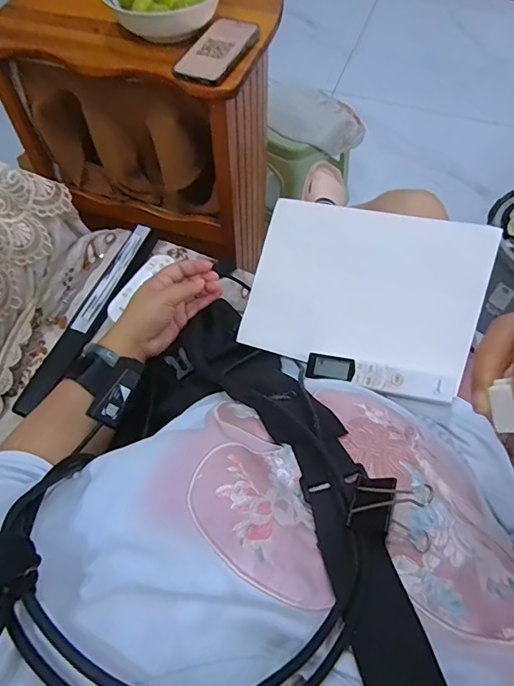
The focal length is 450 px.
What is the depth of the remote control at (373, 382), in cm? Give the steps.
Edges: (306, 363), (456, 393)
True span across the line of sight: about 15.7 cm
Apparent span = sqrt((456 - 306)^2 + (393 - 363)^2) = 153 px
Distance from the camera = focal length * true span / apparent span = 450 * 15.7 / 153 = 46.2 cm
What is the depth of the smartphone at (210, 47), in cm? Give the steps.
Edges: (244, 22), (190, 80)
True span across the line of sight: about 11.6 cm
Apparent span = sqrt((244 - 190)^2 + (80 - 22)^2) = 79 px
Distance from the camera = focal length * true span / apparent span = 450 * 11.6 / 79 = 66.1 cm
